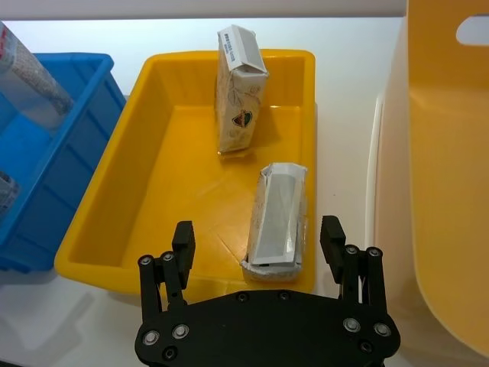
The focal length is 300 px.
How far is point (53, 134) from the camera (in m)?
0.35
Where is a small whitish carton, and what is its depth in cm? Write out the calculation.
Pixel: (280, 219)
Endpoints: (269, 278), (289, 163)
Size in the image = sqrt((289 - 269)**2 + (278 - 163)**2) = 117 px
Physical size ~ 7.1 cm
Distance = focal length * physical size / size in the image = 300 * 7.1 / 117 = 18.2 cm
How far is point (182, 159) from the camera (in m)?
0.33
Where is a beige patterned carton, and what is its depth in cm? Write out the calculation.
Pixel: (238, 99)
Endpoints: (240, 149), (243, 28)
Size in the image = sqrt((243 - 240)**2 + (149 - 28)**2) = 121 px
Physical size ~ 11.4 cm
Distance = focal length * physical size / size in the image = 300 * 11.4 / 121 = 28.3 cm
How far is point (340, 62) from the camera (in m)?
0.39
